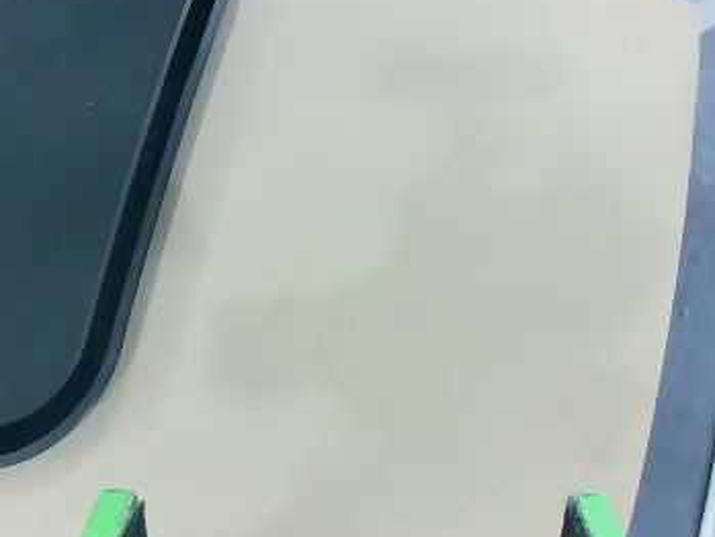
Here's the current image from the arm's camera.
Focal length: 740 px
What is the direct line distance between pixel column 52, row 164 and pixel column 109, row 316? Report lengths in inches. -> I'd say 2.5 inches.
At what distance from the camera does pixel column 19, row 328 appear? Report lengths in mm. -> Roughly 261 millimeters.
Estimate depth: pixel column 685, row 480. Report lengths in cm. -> 126.3 centimeters or so.
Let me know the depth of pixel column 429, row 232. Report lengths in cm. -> 31.3 centimeters from the camera.
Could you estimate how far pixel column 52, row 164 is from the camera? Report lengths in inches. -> The camera is 10.7 inches from pixel column 52, row 164.
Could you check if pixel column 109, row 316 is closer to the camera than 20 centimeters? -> No
